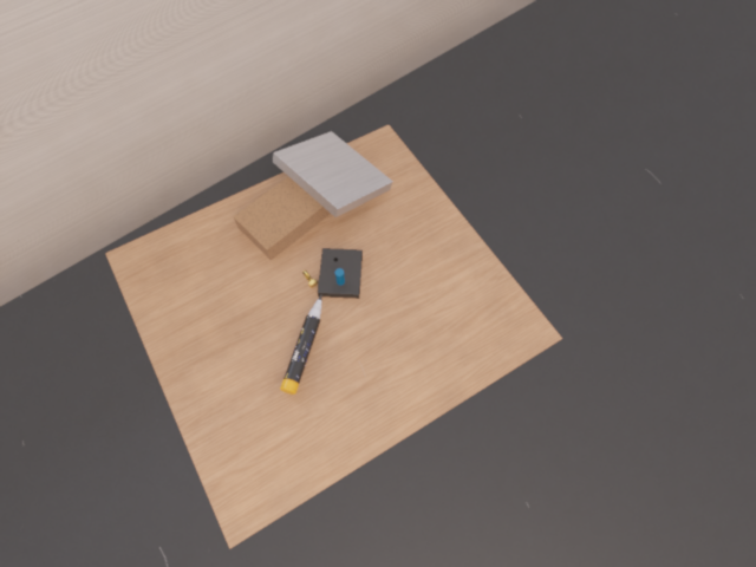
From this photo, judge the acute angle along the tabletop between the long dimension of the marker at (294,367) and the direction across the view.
About 75°
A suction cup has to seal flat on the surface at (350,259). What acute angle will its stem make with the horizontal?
About 90°
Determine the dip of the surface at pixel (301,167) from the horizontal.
About 18°
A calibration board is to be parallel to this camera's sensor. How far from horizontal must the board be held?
About 27°
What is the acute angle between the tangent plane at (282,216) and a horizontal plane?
About 0°
